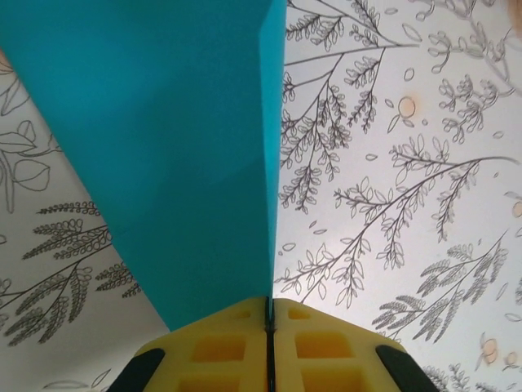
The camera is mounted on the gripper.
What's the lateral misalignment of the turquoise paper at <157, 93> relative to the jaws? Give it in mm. 33 left
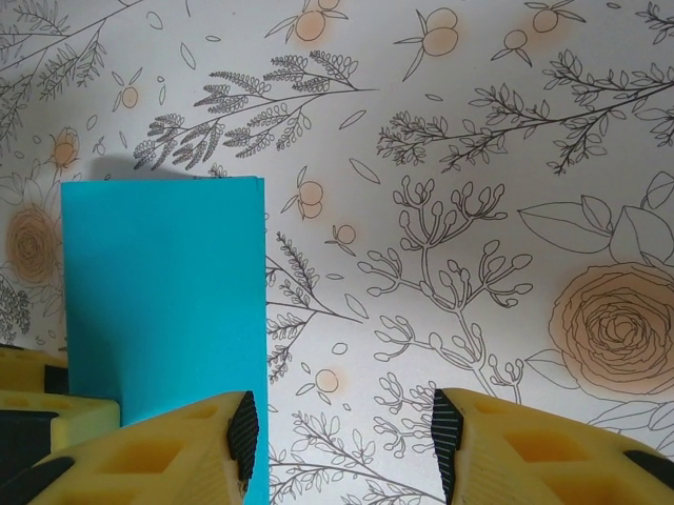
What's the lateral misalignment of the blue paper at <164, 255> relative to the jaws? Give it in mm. 71 left
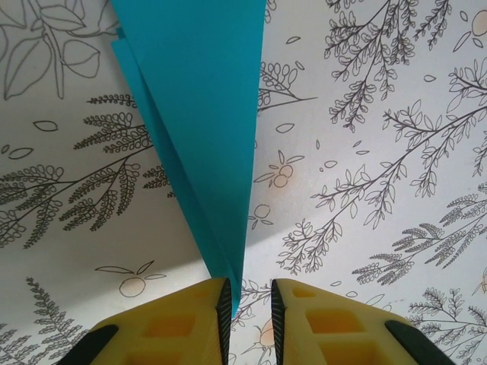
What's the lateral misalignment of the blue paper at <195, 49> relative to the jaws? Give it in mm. 16 left
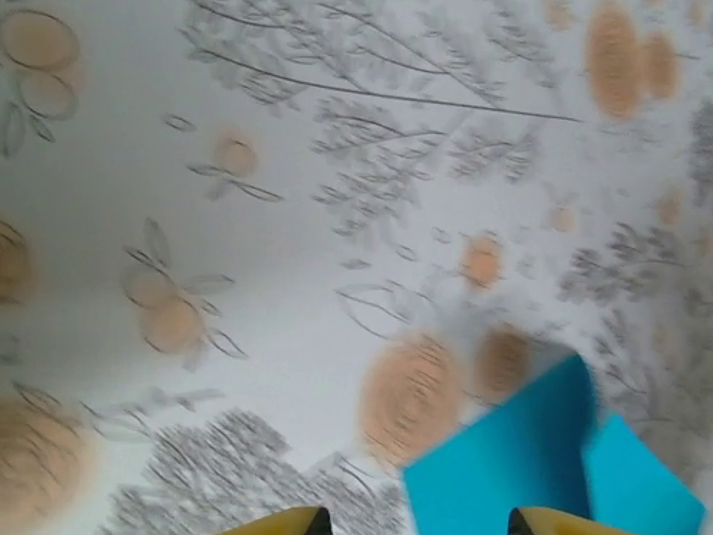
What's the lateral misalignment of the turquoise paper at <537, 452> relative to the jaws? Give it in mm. 48 right
